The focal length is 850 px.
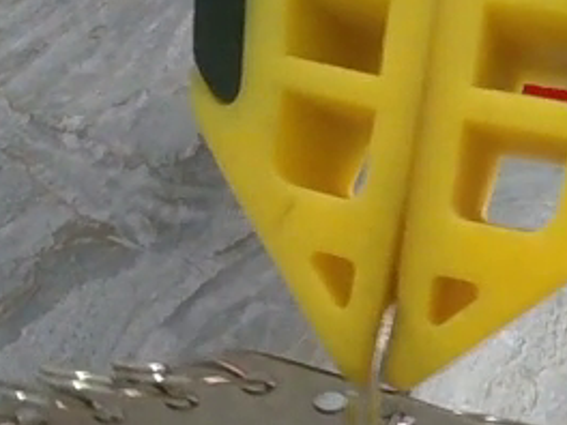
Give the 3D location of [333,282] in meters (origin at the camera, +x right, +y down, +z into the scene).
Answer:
(0.006, 0.008, 0.093)

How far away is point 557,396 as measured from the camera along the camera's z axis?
0.286 metres

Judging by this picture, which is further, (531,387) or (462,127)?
(531,387)

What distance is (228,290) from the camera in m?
0.356

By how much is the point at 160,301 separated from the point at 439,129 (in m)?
0.290

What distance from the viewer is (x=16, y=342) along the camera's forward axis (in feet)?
1.186

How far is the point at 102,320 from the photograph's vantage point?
36.0cm

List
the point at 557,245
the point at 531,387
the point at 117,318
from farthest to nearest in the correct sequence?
the point at 117,318 > the point at 531,387 > the point at 557,245

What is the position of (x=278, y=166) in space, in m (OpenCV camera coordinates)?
(0.000, -0.005, 0.091)

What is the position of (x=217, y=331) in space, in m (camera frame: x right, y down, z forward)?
(-0.026, 0.049, 0.341)

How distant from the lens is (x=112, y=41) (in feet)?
1.704

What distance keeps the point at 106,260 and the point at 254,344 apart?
0.300 feet

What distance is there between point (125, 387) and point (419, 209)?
0.143ft

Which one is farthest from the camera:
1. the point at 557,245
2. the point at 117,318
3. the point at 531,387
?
the point at 117,318

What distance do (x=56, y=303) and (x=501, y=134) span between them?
31.9 cm

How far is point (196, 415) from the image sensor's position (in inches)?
4.10

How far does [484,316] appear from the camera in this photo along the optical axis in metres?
0.085

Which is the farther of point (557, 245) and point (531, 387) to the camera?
point (531, 387)

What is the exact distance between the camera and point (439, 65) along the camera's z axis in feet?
0.265

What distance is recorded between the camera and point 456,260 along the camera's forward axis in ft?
0.279

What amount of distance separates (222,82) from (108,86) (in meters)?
0.410
